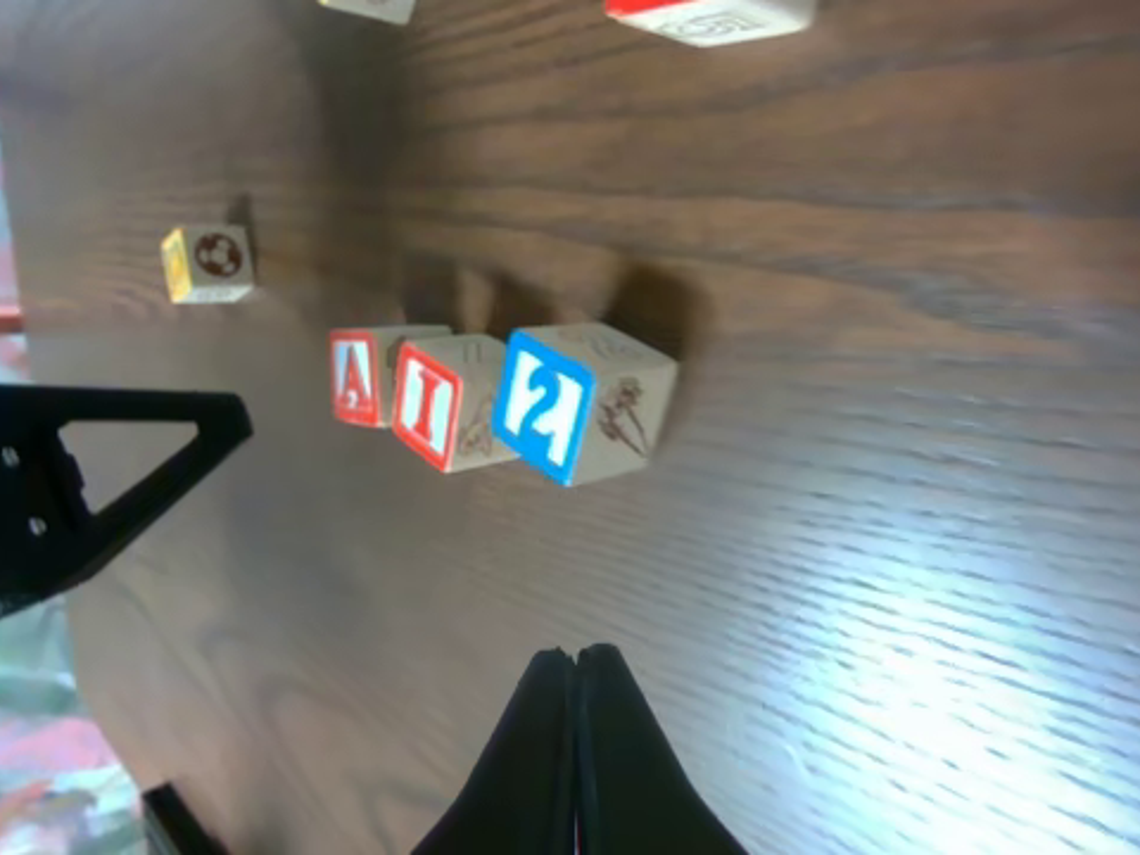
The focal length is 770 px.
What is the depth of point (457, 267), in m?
0.249
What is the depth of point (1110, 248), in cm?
12.3
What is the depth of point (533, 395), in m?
0.183
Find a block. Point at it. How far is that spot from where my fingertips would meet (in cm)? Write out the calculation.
Where the fingertips would meet: pixel (563, 707), depth ≈ 9.5 cm
Block: pixel (590, 383), depth ≈ 17.0 cm
Ahead = object depth − fingertip depth = 17.0 − 9.5 = 7.5 cm
Right of the fingertips ≈ 0.6 cm
Down from the fingertips ≈ -4.4 cm
Straight-line distance = √(ahead² + right² + down²) = √(7.5² + 0.6² + (-4.4)²) = 8.7 cm
